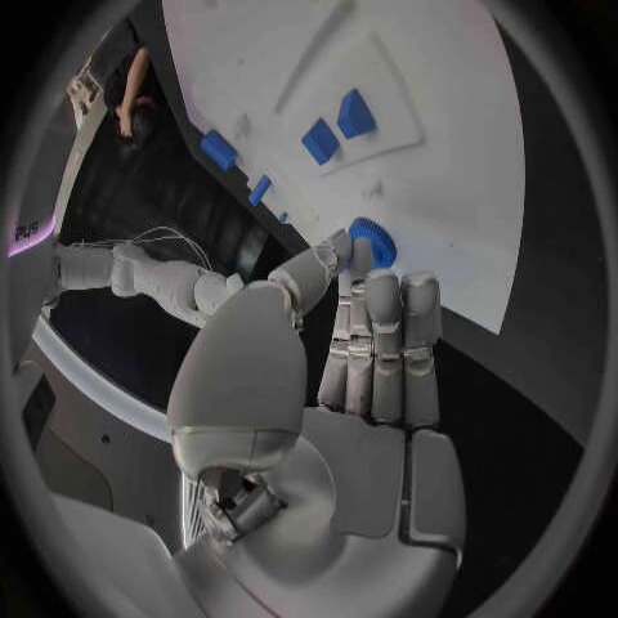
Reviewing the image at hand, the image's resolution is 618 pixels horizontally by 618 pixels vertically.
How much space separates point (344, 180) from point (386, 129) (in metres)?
0.076

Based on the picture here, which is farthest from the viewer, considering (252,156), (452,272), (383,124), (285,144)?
(252,156)

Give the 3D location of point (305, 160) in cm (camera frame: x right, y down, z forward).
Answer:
(-0.6, -12.0, 14.8)

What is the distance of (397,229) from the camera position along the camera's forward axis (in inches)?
5.72

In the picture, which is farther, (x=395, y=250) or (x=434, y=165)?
(x=395, y=250)

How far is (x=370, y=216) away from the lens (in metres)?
0.161

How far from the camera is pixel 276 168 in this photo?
0.195 metres

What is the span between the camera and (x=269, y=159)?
0.616 ft

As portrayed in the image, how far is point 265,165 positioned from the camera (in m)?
0.200

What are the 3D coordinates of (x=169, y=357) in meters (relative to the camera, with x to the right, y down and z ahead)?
(-1.147, 0.308, 1.092)

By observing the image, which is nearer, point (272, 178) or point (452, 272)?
point (452, 272)

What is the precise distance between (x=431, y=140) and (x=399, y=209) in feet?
0.202

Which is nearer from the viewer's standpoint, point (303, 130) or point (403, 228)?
point (303, 130)

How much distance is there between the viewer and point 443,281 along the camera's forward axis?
14.3cm

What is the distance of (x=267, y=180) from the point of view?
21.4cm

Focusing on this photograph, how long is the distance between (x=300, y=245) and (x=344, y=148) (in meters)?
0.416

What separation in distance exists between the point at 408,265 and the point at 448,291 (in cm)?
5.1

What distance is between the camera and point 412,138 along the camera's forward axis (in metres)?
0.064

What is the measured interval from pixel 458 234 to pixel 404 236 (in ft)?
0.182

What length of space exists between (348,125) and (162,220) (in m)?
1.345

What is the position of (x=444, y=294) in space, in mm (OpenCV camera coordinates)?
(146, -14, 155)

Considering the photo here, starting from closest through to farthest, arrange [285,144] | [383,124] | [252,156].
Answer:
[383,124], [285,144], [252,156]

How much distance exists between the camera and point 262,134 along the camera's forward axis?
6.06 inches
